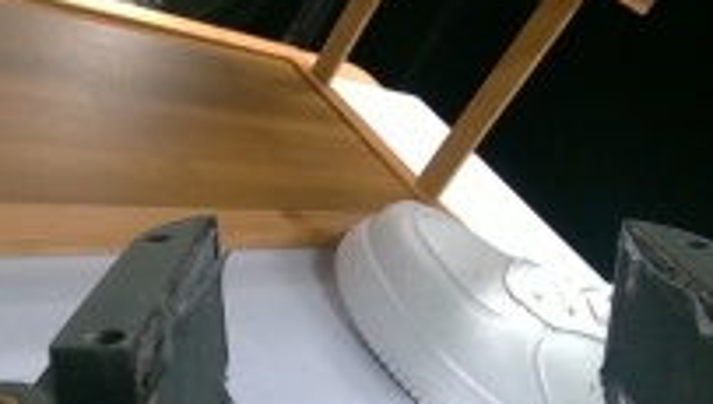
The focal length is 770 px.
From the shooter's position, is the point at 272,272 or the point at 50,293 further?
the point at 272,272

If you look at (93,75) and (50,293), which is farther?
(93,75)

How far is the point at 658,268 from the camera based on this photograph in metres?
0.097

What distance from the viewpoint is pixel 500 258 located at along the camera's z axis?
1.217ft

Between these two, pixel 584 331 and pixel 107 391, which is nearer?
pixel 107 391

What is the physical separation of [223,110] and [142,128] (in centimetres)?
7.7

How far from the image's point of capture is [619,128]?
4.336 feet

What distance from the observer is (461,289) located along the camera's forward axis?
0.346 meters

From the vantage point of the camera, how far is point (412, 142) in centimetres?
63.9

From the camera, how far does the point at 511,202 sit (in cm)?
65.8

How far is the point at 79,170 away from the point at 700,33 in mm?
1158

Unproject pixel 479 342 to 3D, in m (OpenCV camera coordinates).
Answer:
(0.055, 0.063, 0.336)

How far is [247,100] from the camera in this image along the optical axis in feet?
1.673

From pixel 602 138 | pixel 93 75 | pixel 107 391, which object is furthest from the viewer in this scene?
pixel 602 138

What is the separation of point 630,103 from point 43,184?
1.166m

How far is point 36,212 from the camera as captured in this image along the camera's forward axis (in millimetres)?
298

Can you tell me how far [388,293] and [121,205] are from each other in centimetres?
12.7

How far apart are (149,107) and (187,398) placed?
1.183 ft

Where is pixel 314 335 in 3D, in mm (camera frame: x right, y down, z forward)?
(-19, 62, 346)

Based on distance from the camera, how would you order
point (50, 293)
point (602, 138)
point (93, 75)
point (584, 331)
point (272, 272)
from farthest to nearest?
point (602, 138) > point (93, 75) > point (272, 272) > point (584, 331) > point (50, 293)

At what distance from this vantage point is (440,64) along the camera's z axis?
5.604ft

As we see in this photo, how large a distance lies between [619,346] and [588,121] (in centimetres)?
131.1

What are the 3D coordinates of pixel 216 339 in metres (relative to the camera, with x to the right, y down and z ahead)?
(-0.019, 0.019, 0.102)
